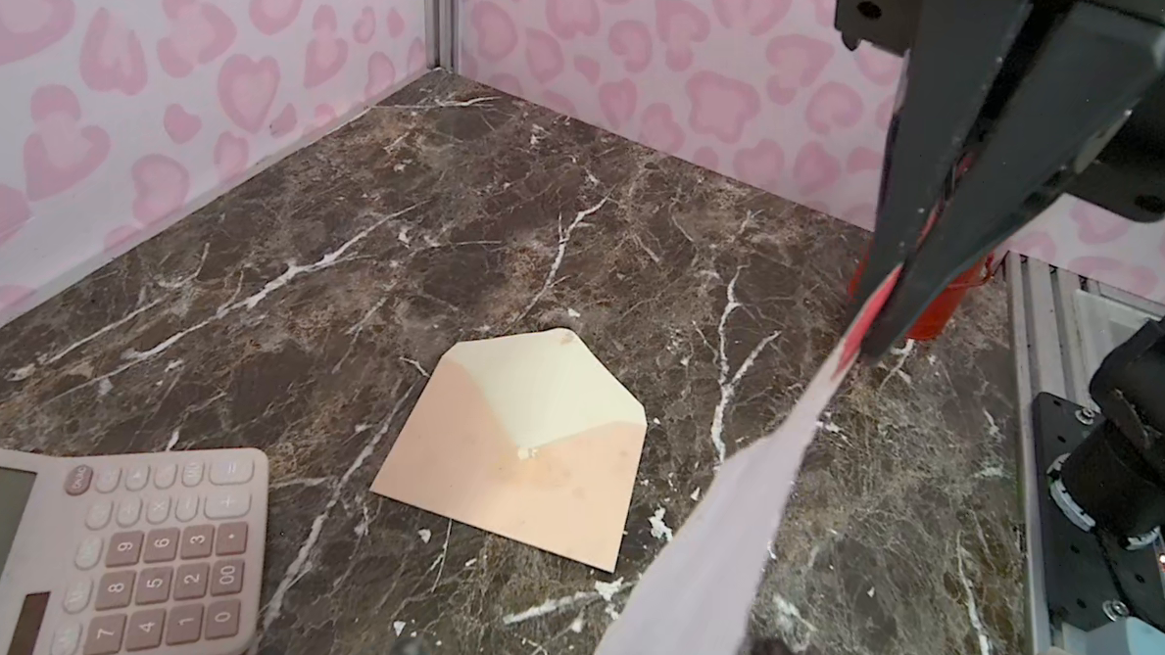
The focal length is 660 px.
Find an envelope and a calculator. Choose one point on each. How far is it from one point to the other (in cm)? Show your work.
Envelope: pixel (515, 463), depth ≈ 44.4 cm
Calculator: pixel (77, 577), depth ≈ 33.6 cm
Difference across the image ≈ 21.4 cm
Depth difference = 44.4 - 33.6 = 10.8 cm
Straight-line distance = √(difference across the image² + depth difference²) = √(21.4² + 10.8²) = 24.0 cm
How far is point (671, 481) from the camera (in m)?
0.454
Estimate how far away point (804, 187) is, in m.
0.792
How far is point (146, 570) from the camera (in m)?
0.346
